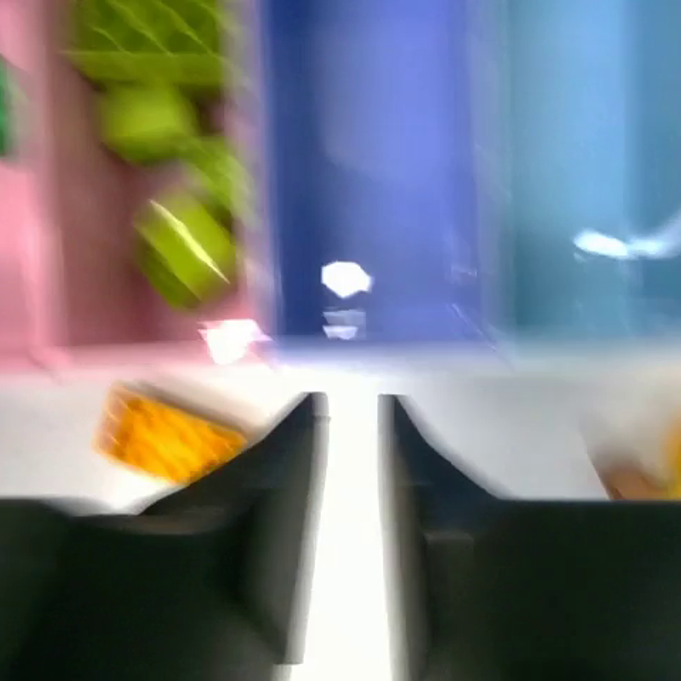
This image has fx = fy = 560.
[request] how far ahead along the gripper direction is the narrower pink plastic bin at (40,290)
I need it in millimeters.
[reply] Roughly 48 mm.
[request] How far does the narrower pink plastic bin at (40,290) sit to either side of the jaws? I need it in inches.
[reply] 4.1 in to the left, more or less.
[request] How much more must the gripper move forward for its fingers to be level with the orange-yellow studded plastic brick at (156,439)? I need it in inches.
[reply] 1.5 in ahead.
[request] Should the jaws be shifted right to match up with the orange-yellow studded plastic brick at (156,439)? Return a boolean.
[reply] False
